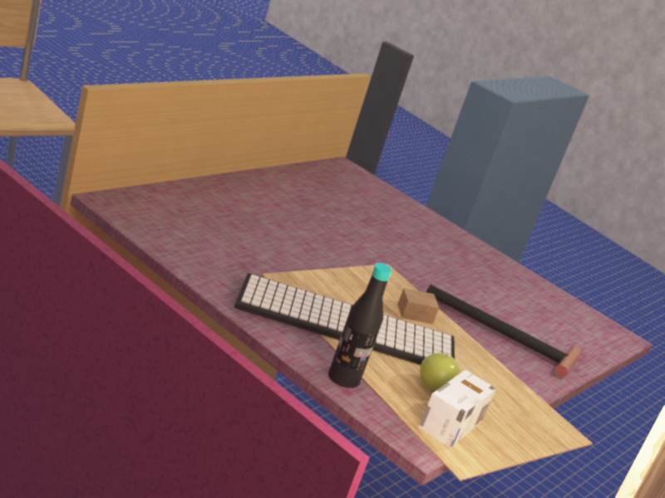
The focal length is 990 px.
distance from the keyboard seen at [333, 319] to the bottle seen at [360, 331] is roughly 0.22 meters
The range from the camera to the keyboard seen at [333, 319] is 1.91 meters.
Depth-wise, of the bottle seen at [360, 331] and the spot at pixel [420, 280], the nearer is the bottle seen at [360, 331].
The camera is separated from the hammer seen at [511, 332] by 2.07 meters.
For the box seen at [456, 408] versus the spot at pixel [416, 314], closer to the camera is the box seen at [456, 408].
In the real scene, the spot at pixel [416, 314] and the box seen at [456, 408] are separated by 0.40 meters, point to point.
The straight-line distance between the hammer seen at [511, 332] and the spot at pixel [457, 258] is 0.35 meters.
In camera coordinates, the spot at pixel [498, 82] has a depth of 3.23 meters.
